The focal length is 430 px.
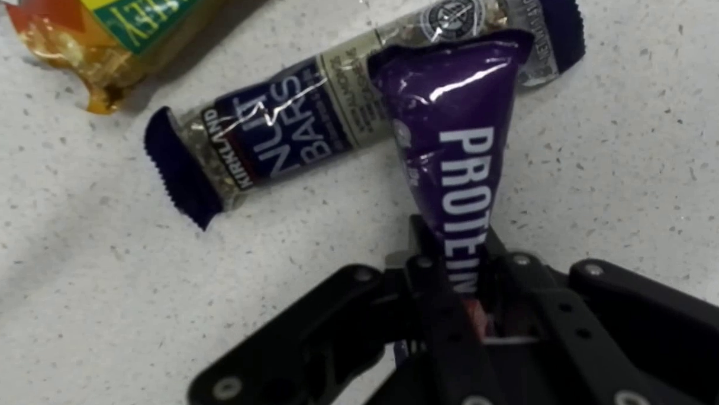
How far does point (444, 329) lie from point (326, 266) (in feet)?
0.34

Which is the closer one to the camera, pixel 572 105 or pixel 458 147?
pixel 458 147

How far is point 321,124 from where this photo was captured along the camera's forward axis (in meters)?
0.15

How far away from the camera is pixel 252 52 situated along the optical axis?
159mm

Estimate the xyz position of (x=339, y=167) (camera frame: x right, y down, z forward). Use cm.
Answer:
(-0.8, -1.4, 17.3)

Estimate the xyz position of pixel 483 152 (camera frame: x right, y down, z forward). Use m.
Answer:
(0.036, -0.014, 0.123)

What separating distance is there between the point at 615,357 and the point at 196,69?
0.16 m

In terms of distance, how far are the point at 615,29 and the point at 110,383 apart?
0.27 m

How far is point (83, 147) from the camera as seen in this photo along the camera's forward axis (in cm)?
17.3

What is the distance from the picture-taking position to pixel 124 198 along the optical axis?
0.18 meters

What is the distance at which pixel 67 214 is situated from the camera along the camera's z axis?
0.598 feet

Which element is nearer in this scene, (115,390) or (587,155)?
(587,155)

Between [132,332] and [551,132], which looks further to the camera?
[132,332]

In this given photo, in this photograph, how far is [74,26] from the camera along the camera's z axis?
13.3cm

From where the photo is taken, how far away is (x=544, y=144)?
0.551ft

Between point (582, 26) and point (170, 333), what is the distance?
0.695 ft

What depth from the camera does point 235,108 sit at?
0.15 m

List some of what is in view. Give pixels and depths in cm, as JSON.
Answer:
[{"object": "purple protein bar", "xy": [451, 113], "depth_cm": 11.7}, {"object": "Kirkland nut bar", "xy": [277, 127], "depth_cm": 15.0}]
